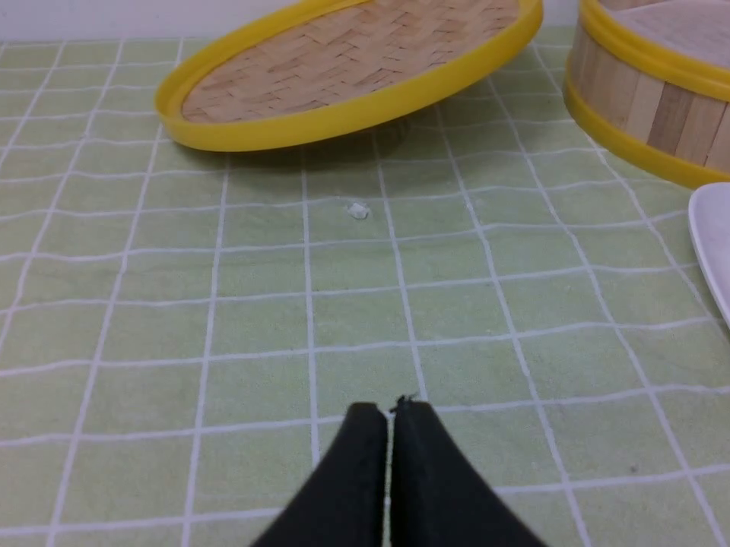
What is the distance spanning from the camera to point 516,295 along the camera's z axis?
1.120 feet

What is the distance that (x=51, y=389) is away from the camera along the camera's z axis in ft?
0.984

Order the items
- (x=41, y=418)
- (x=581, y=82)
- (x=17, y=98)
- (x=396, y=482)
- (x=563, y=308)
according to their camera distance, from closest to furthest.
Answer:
(x=396, y=482) < (x=41, y=418) < (x=563, y=308) < (x=581, y=82) < (x=17, y=98)

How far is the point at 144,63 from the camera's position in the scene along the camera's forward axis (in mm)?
545

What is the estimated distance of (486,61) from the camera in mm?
368

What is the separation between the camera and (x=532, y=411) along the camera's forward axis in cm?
28.9

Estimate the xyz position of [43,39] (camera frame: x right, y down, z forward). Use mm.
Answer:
(-265, -193, 577)

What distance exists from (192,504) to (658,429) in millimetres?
188

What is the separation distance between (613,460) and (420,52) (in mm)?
313

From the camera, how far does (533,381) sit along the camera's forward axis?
0.301 metres

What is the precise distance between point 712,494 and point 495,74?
361 millimetres

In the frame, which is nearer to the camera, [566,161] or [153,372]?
[153,372]

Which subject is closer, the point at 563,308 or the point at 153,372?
the point at 153,372

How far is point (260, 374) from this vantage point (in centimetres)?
30.5

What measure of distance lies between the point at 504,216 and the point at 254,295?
0.149 meters

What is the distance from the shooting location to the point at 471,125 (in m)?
0.470

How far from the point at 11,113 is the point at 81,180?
0.110 m

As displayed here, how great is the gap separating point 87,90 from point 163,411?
31.6 cm

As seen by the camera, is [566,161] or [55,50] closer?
[566,161]

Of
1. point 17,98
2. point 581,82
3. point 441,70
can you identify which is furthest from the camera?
point 17,98

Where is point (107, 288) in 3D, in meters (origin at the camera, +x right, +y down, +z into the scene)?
(-0.129, 0.008, 0.348)

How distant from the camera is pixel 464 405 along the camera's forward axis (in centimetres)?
29.1

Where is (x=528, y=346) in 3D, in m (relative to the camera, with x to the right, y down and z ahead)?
(0.075, 0.034, 0.316)
